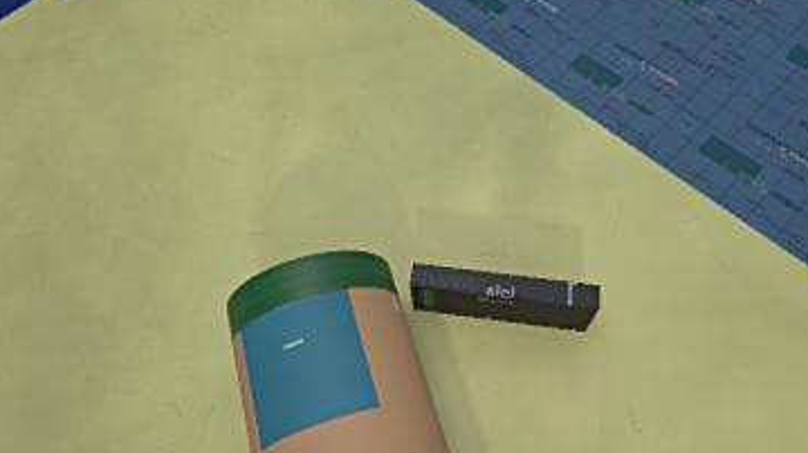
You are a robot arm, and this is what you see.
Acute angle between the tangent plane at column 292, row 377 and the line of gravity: 74°
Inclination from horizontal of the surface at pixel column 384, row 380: 36°
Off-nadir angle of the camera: 26°
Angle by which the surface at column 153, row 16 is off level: 0°
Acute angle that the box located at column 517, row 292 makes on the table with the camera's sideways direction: 9°
